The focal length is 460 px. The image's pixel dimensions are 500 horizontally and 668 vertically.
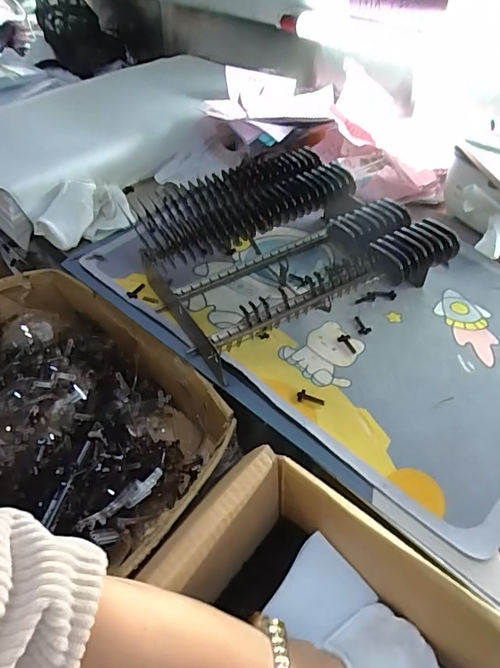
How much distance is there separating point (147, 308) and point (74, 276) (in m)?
0.137

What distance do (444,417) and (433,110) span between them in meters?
0.687

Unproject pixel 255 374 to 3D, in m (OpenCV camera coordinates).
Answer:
(0.006, 0.044, 0.497)

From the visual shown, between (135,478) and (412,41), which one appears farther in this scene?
(412,41)

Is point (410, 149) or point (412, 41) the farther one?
point (410, 149)

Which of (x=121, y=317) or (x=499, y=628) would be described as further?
(x=121, y=317)

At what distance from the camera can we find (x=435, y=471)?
0.425 metres

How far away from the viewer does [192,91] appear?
36.82 inches

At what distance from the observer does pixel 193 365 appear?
1.719 feet

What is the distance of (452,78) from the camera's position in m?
0.840

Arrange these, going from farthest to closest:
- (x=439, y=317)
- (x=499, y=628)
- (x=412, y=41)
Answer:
(x=412, y=41) > (x=439, y=317) > (x=499, y=628)

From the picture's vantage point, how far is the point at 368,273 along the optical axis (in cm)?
53.9

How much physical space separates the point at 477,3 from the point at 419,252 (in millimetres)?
538

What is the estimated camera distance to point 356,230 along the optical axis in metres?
0.535

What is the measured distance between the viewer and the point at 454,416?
18.19 inches

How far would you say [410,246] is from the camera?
1.620ft

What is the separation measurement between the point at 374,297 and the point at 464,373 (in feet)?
0.475

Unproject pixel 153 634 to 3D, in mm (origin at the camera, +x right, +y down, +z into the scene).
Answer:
(-59, 182, 278)

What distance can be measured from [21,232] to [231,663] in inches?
25.78

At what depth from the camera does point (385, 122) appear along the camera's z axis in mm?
865

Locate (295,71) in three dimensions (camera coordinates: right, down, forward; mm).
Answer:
(101, -577, 1007)

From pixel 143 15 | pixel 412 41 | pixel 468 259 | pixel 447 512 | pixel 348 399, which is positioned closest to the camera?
pixel 447 512

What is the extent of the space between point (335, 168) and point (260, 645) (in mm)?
545
